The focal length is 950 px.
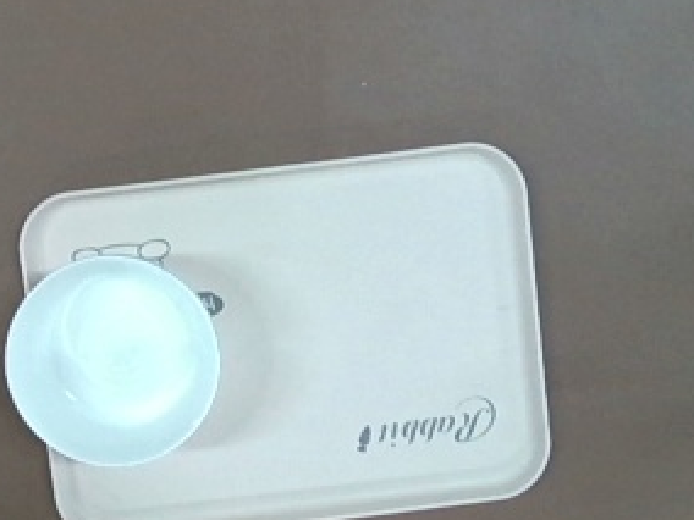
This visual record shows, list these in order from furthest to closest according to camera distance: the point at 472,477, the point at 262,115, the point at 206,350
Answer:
the point at 472,477 > the point at 262,115 > the point at 206,350

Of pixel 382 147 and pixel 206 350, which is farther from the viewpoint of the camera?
pixel 382 147

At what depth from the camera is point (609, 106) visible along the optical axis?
595 mm

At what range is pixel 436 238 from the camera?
0.587 m

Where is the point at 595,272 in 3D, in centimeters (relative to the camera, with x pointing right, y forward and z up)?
(14.9, 60.5, -0.7)

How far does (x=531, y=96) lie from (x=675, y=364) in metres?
0.189

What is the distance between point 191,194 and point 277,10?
0.120 metres

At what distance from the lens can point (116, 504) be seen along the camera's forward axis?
22.72 inches

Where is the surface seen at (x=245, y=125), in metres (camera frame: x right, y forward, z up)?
(-0.062, 0.566, 0.081)

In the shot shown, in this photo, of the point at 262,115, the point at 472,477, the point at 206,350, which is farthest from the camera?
the point at 472,477

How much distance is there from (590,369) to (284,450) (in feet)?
0.639

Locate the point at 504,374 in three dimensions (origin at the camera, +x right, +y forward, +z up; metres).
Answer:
(0.094, 0.601, -0.070)

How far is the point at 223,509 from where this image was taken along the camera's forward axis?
587mm

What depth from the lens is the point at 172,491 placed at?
581 mm

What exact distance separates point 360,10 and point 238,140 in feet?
0.346

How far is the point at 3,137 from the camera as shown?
1.795ft

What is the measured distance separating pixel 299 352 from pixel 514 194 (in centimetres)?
16.1

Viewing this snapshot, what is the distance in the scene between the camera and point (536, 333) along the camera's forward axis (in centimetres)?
60.1

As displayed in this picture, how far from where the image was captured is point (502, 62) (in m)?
0.583

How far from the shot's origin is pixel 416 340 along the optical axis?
0.592m

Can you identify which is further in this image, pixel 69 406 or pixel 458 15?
pixel 458 15

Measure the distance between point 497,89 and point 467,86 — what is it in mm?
18
